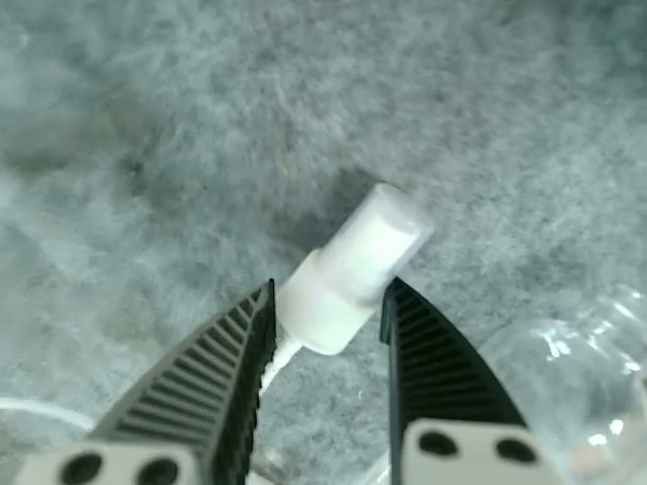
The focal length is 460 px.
Relative to the point at (x=155, y=432), the grey table located at (x=152, y=122) is further back by 27 mm.
The depth at the point at (x=250, y=44) is 101 mm.
The distance from the camera to the point at (x=36, y=358) is 142 mm.
Checking the point at (x=540, y=426) against the point at (x=338, y=32), the one with less depth is the point at (x=338, y=32).
The point at (x=413, y=91) is at a depth of 103 mm.
From the lens, the point at (x=518, y=231) is about 117 mm away.
